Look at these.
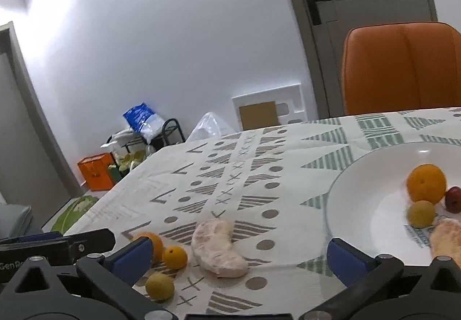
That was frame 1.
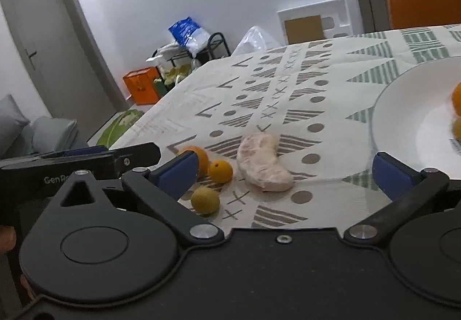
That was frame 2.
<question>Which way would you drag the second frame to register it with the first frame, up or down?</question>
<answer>Down</answer>
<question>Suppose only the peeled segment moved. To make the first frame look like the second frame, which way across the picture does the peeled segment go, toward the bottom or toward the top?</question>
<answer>Toward the top</answer>
